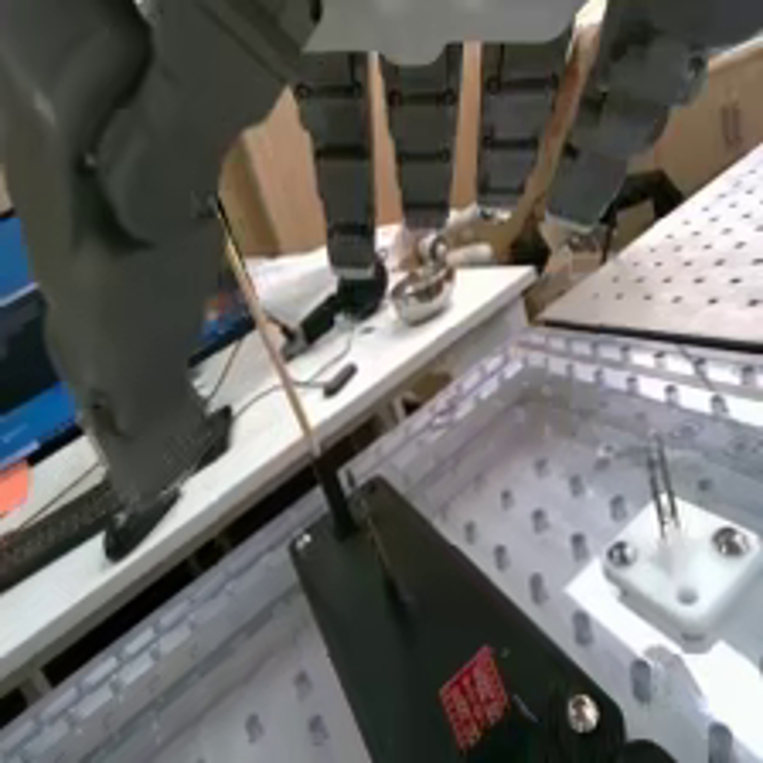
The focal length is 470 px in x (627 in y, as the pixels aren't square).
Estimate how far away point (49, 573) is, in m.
0.65
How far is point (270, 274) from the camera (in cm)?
98.9
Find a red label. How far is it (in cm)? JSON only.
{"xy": [475, 699], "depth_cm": 14.2}
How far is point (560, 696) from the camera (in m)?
0.15
